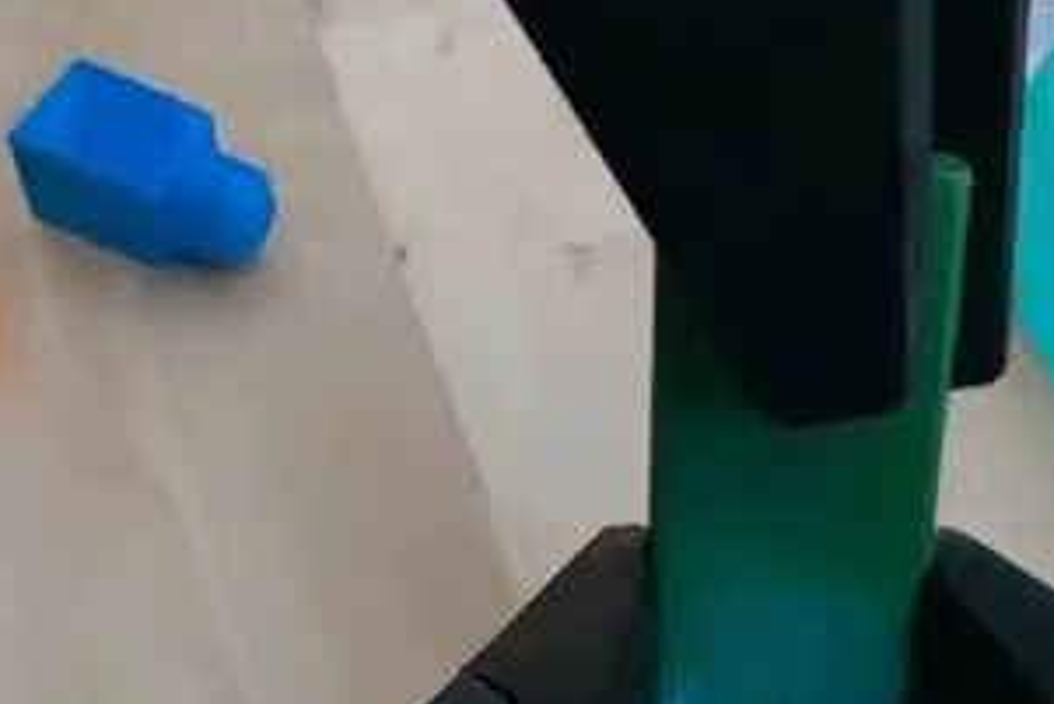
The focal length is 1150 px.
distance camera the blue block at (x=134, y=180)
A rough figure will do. 27 centimeters
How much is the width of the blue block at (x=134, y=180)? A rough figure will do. 4 centimeters
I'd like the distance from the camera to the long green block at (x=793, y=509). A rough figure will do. 9 centimeters
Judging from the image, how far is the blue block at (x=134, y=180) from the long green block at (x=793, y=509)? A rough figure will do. 23 centimeters
